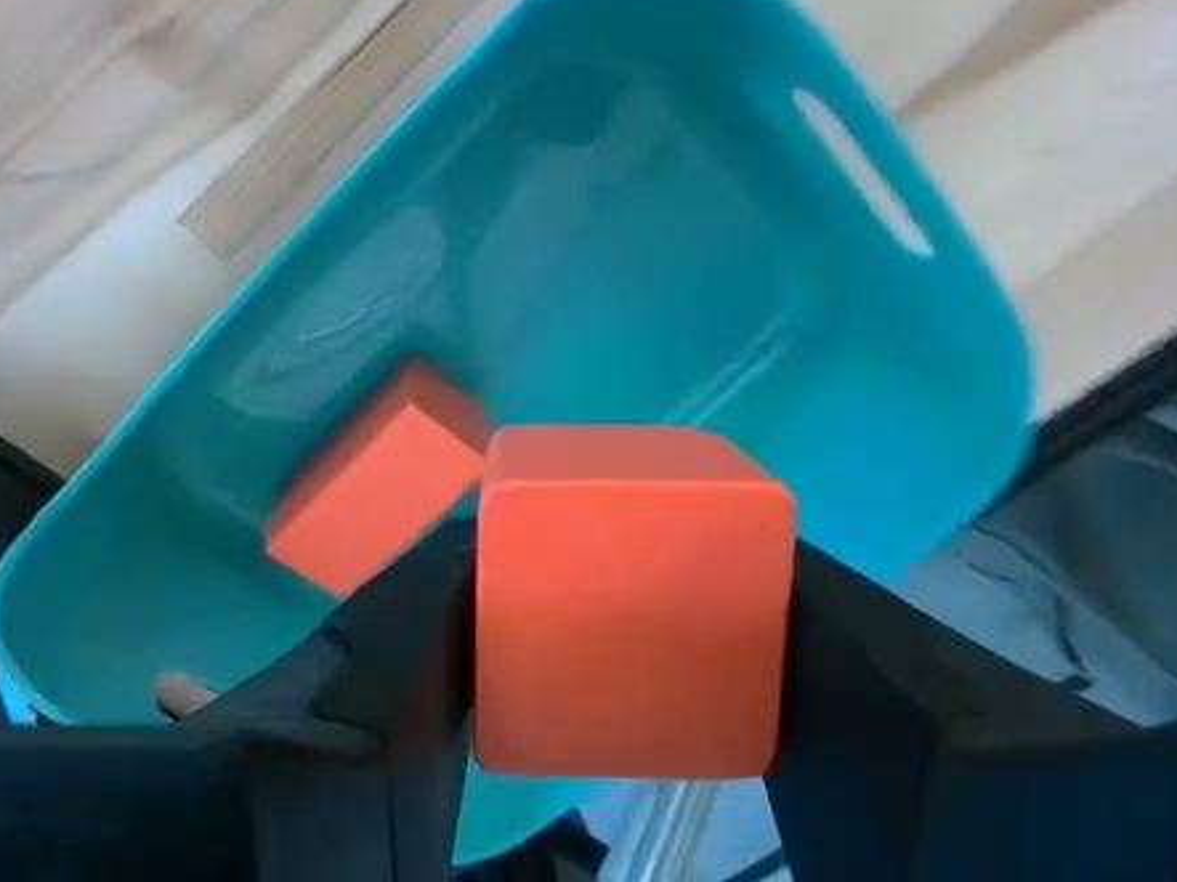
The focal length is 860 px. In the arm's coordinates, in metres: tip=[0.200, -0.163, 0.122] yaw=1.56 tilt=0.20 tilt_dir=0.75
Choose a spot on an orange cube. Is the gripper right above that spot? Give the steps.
Orange cube: pixel (636, 519)
Where the gripper would land: (611, 561)
Gap right in the picture ≈ -0.003 m
Gap up in the picture ≈ 0.021 m
Picture right, in the arm's axes = (cos(yaw), sin(yaw)) = (cos(1.56), sin(1.56)) = (0.011, 1.000)
Picture up, in the arm's axes = (-sin(yaw), cos(yaw)) = (-1.000, 0.011)
Move = gap right × picture right + gap up × picture up = -0.003 × (0.011, 1.000) + 0.021 × (-1.000, 0.011) = (-0.021, -0.003) m
Target = tip + move = (0.200, -0.163) + (-0.021, -0.003) = (0.179, -0.166) m
Length of the move = √((-0.021)² + (-0.003)²) = 0.021 m
Lined up (within 0.02 m)? 0.021 ≥ 0.02, so no
